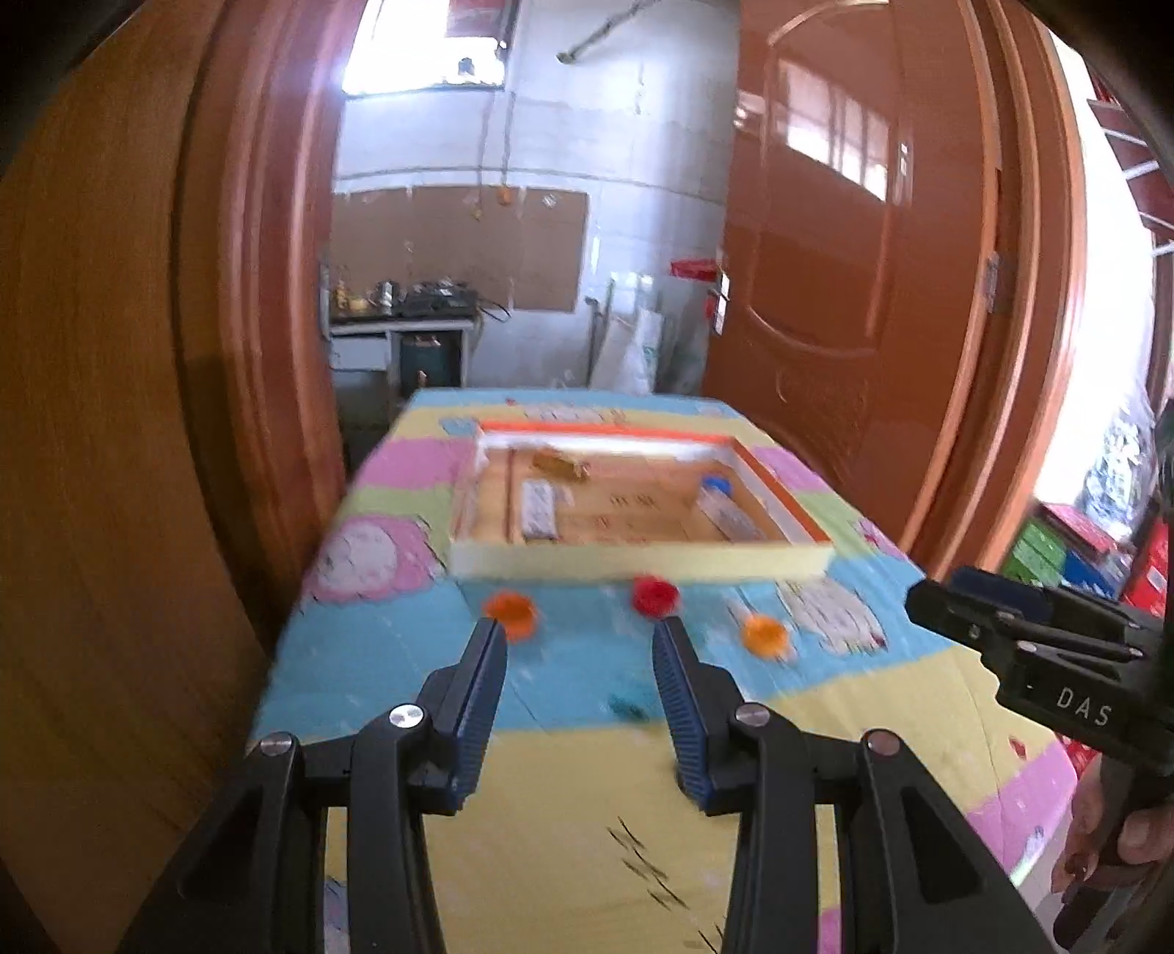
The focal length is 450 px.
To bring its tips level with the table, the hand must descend 101 mm.
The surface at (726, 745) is 127 mm above the table.
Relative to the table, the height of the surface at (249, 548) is 18 mm.
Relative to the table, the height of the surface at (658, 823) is 0 mm.
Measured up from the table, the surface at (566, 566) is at 15 mm.
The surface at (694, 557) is 24 mm above the table.
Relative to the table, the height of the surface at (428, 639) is 0 mm.
